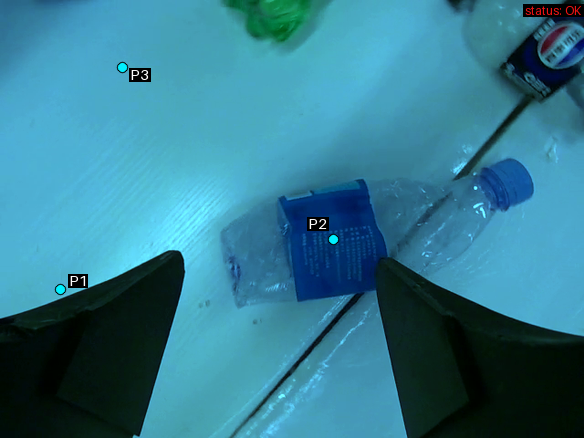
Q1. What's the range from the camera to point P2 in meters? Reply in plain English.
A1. Around 0.23 metres.

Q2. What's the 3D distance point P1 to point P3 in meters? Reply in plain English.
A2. I'd say 0.17 metres.

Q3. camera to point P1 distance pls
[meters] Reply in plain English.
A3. Roughly 0.26 metres.

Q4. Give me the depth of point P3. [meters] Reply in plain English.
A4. That's 0.26 metres.

